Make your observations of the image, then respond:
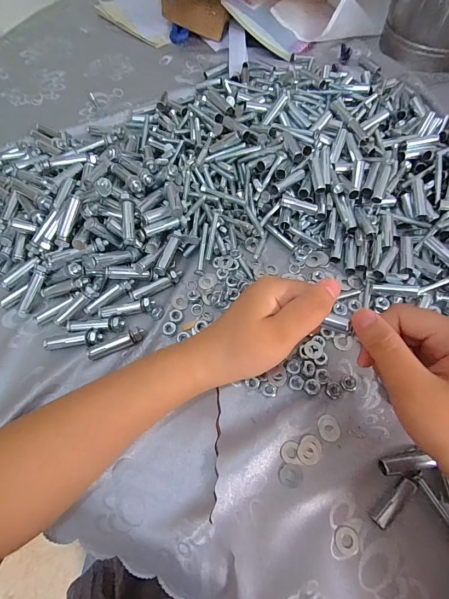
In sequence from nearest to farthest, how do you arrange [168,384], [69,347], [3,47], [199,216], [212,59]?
[168,384] → [69,347] → [199,216] → [212,59] → [3,47]

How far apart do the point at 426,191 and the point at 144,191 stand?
0.308 meters

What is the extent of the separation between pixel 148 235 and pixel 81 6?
1.903 ft

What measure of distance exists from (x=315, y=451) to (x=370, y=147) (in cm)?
33.0

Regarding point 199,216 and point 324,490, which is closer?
point 324,490

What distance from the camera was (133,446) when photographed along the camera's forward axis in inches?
10.02

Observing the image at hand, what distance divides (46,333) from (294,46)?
21.38 inches

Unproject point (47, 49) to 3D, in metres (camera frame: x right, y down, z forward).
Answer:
(-0.316, -0.446, 0.546)

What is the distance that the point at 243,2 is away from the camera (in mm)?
465

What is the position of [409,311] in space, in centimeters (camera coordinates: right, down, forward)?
(11.2, 0.7, 18.5)

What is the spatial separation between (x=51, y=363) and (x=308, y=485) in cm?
24.7

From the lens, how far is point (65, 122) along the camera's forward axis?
1.451ft

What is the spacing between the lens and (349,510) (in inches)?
8.98

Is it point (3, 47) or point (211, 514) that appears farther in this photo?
point (3, 47)

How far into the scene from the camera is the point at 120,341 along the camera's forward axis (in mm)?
283

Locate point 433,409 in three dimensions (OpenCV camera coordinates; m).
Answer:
(0.109, 0.057, 0.159)

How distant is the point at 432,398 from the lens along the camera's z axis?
15.9cm

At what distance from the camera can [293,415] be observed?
0.844 feet

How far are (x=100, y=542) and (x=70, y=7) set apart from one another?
0.846 metres

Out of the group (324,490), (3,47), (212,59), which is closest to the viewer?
(324,490)

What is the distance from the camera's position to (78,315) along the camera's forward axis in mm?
298

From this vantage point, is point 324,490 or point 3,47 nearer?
point 324,490

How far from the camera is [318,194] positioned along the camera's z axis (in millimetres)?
325
